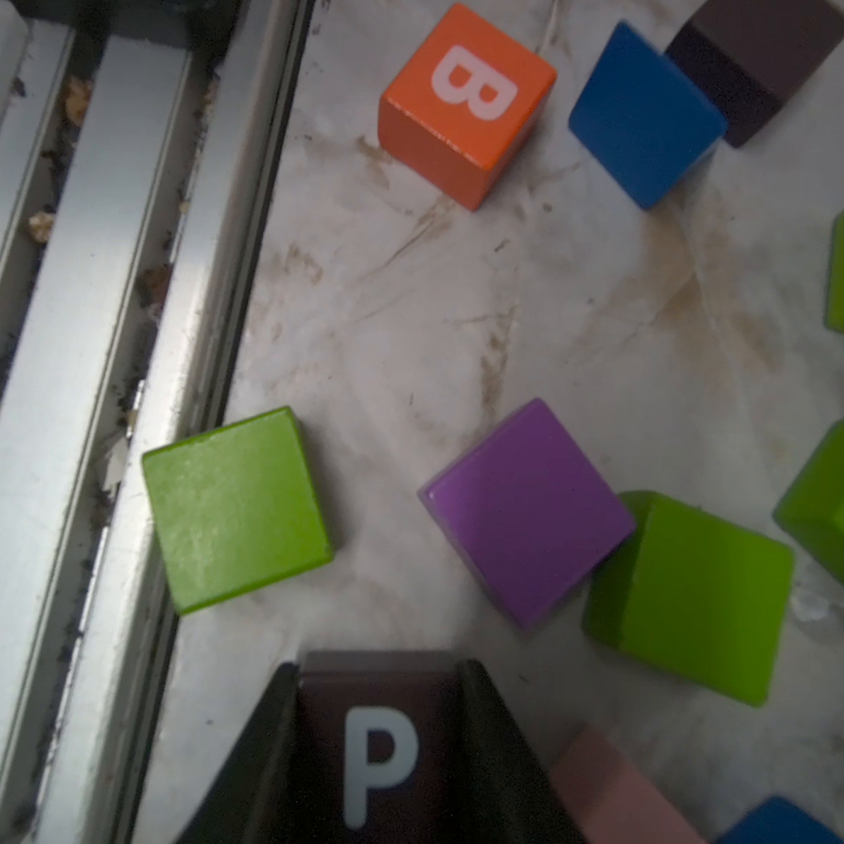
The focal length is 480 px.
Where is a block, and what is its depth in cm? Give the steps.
Location: (690, 588)
Edges: (664, 668), (724, 520)
Apparent span = sqrt((724 - 664)^2 + (668 - 520)^2) = 160 px
Real span: about 2.9 cm
Distance = focal length * real span / apparent span = 480 * 2.9 / 160 = 8.7 cm
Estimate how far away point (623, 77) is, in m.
0.103
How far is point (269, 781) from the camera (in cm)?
6.8
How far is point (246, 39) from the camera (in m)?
0.121
